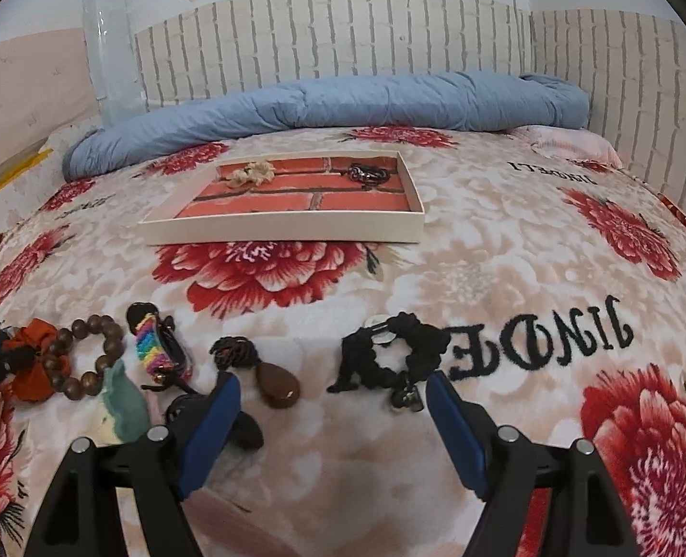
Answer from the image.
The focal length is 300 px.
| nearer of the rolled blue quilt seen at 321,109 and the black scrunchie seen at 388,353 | The black scrunchie |
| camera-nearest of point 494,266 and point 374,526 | Point 374,526 |
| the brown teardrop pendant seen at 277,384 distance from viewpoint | 0.169 m |
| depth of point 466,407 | 0.085 m |
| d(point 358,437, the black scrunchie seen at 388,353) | 0.064 m |
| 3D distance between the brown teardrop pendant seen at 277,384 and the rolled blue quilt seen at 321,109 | 0.799 m |
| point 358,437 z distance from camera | 0.143 m |
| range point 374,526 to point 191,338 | 0.183 m |
